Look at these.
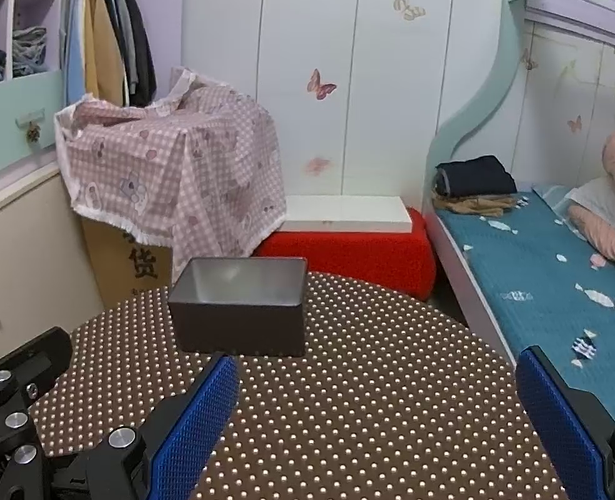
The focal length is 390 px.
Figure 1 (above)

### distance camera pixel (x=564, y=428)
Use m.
0.07

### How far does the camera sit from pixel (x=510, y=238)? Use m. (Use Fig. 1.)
1.28

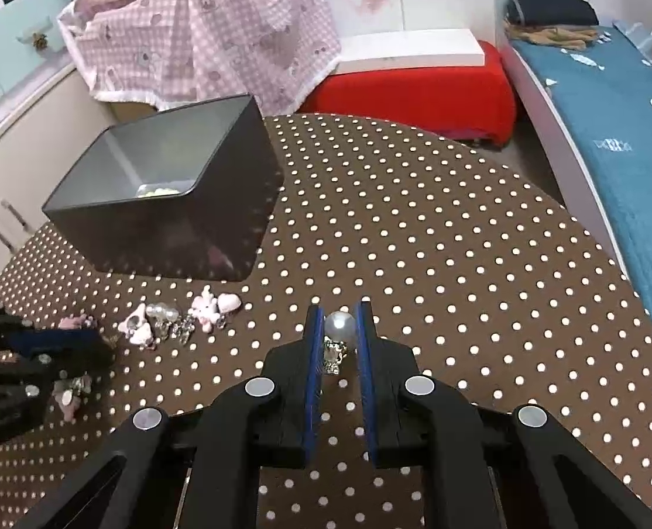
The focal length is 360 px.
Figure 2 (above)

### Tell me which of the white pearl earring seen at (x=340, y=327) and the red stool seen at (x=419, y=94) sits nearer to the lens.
white pearl earring

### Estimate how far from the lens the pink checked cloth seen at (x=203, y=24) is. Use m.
0.64

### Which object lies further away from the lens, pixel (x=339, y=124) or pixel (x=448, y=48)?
pixel (x=448, y=48)

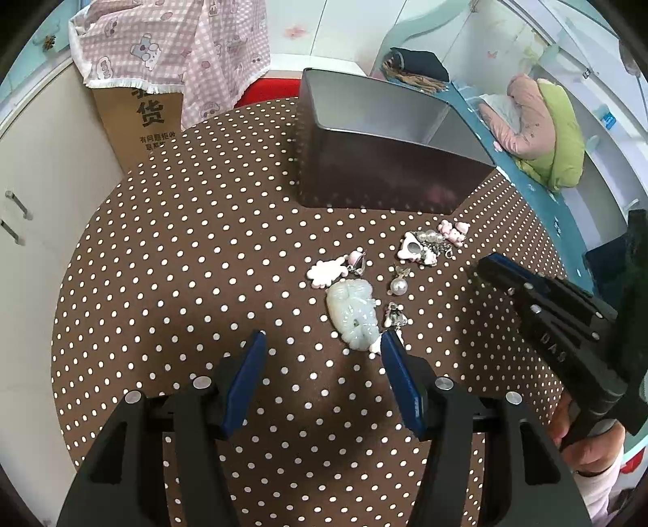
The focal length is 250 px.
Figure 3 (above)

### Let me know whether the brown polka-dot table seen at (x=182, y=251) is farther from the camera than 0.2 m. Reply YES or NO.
NO

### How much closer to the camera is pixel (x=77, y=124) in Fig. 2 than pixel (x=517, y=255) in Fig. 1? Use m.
0.37

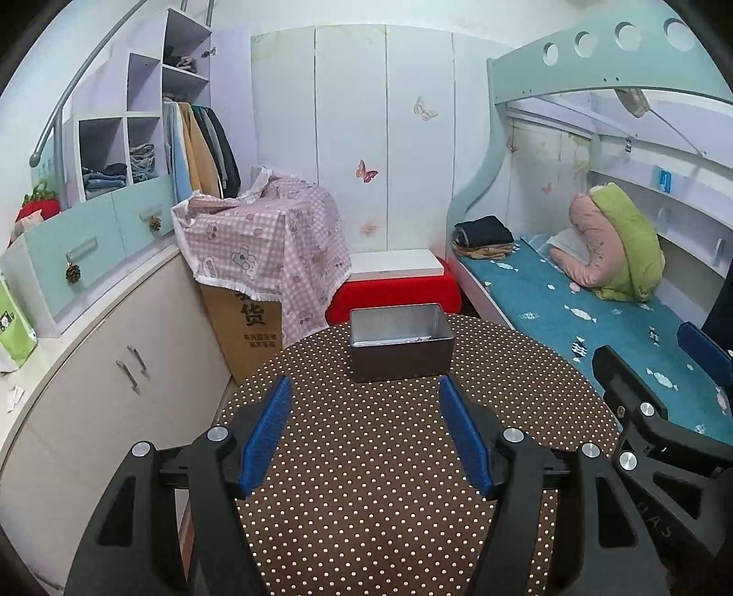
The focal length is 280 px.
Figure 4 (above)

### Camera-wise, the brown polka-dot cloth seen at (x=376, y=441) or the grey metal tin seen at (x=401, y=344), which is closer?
brown polka-dot cloth

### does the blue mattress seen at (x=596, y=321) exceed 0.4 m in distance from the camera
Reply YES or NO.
YES

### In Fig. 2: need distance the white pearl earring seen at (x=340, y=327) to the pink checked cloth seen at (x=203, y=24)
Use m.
0.80

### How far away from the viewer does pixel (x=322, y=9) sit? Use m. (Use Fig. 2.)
1.06

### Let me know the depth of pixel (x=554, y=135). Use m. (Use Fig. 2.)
0.74

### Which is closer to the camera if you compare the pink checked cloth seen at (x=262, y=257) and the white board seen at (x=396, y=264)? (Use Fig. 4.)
pink checked cloth

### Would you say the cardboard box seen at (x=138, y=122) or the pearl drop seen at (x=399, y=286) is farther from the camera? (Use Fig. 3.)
cardboard box

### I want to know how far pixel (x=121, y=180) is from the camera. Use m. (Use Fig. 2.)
0.27

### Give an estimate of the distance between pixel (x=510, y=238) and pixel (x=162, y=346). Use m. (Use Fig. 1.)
1.26

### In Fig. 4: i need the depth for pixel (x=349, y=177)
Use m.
1.53

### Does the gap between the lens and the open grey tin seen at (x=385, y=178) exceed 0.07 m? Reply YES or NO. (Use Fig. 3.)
YES

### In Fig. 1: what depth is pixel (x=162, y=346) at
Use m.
0.42

